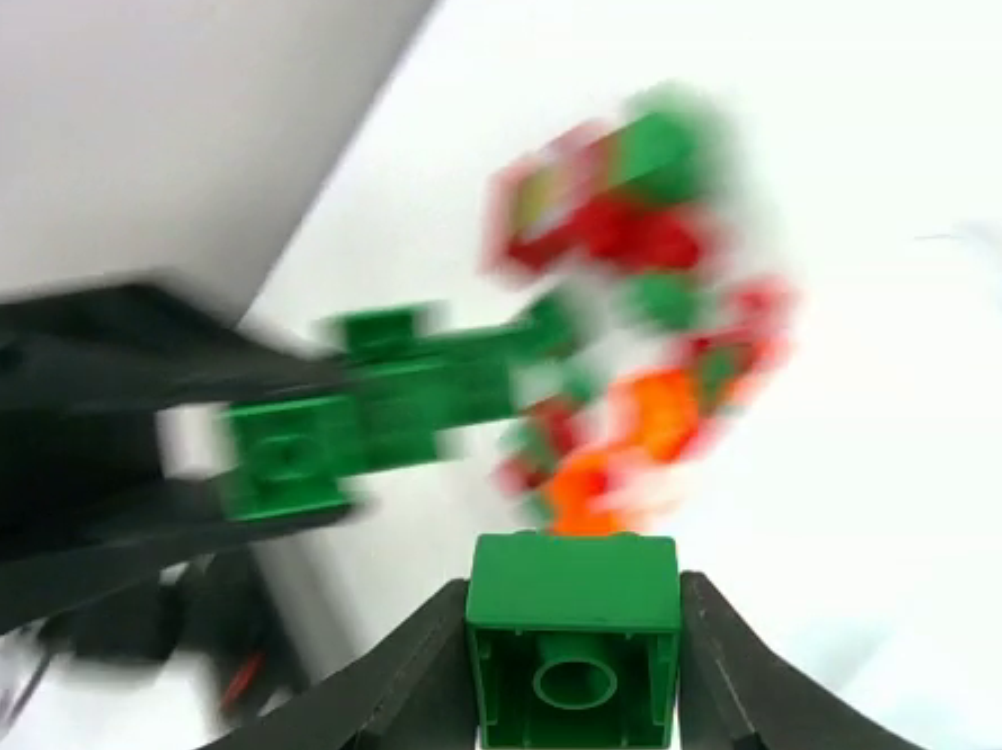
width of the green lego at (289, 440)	0.028 meters
